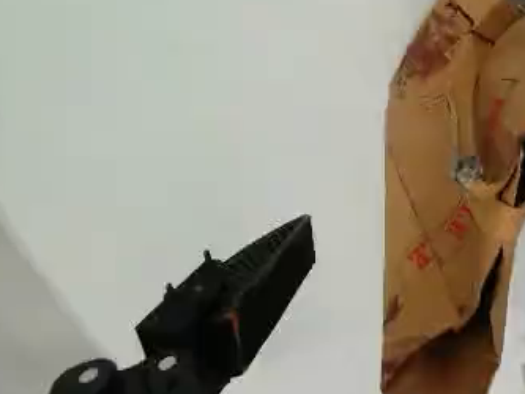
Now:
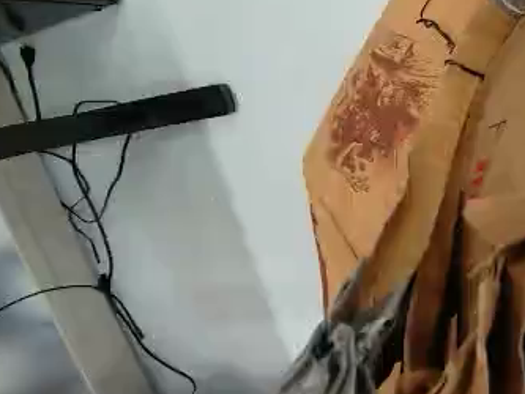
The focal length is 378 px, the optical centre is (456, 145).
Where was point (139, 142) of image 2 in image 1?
out of view
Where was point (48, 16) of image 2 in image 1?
out of view
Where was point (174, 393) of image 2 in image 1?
out of view
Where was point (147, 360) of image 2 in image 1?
out of view
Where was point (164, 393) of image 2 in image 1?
out of view
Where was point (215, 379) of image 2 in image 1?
out of view
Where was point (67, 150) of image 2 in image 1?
out of view
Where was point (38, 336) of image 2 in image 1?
out of view
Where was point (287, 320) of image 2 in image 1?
hidden
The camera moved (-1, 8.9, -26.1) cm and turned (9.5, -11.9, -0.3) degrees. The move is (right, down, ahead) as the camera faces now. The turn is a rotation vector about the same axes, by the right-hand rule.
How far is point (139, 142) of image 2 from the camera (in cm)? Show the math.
Match in image 1: out of view, so can't triangulate
Estimated depth ~ 89.7 cm
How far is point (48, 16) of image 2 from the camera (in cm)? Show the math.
Match in image 1: out of view, so can't triangulate
Estimated depth ~ 78.0 cm
